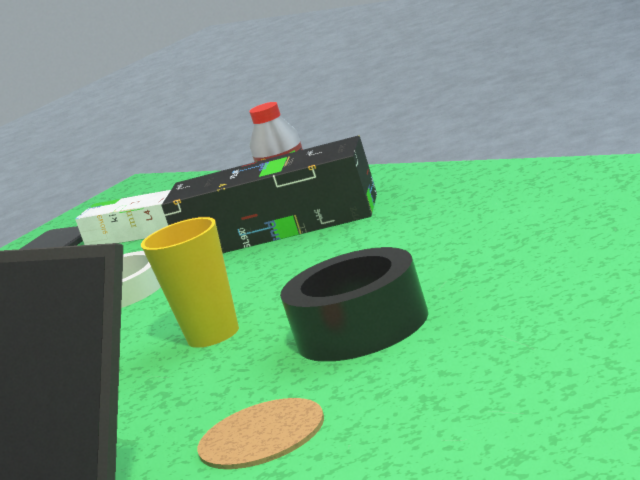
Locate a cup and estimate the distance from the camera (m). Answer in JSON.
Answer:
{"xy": [194, 279], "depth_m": 1.287}

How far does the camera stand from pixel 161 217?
1.658m

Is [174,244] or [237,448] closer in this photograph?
[237,448]

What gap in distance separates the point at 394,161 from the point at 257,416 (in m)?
3.304

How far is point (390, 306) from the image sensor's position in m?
1.188

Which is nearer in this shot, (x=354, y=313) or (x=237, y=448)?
(x=237, y=448)

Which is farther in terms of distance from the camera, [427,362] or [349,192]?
[349,192]

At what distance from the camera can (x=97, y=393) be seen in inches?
40.36

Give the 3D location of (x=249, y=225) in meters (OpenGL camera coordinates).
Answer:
(-0.070, 0.014, -1.531)

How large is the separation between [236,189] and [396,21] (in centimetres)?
490.3

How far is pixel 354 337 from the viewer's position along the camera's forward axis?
118.7 centimetres

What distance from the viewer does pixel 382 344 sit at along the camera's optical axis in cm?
119.2

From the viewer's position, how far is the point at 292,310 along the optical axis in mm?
1206

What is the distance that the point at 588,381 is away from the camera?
103.7 centimetres

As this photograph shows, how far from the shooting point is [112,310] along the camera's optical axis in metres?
1.025

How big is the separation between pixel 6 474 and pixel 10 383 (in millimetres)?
63

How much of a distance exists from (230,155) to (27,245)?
10.802ft

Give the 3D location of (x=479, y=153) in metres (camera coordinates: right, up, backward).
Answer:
(0.439, 0.238, -4.235)
